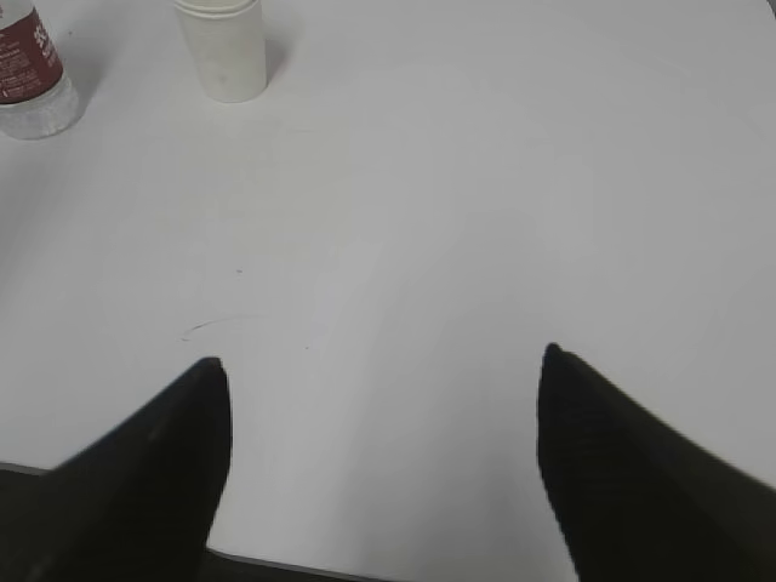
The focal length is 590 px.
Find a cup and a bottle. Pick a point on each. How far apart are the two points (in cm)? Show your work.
Cup: at (222, 29), depth ≈ 45.0 cm
Bottle: at (39, 97), depth ≈ 45.1 cm
Offset in the image plane ≈ 14.7 cm
Depth offset = 45.1 - 45.0 = 0.1 cm
Straight-line distance = √(offset in the image plane² + depth offset²) = √(14.7² + 0.1²) = 14.7 cm
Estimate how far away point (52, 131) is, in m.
0.477
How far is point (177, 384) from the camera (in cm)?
10.4
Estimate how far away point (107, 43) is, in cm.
55.2
